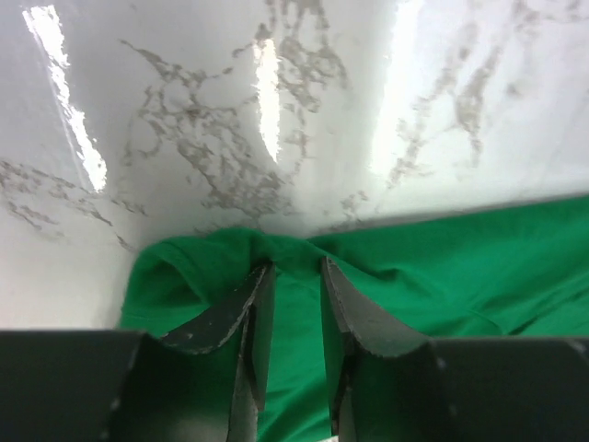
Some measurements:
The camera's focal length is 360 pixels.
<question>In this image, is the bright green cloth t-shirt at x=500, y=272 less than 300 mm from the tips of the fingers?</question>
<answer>Yes</answer>
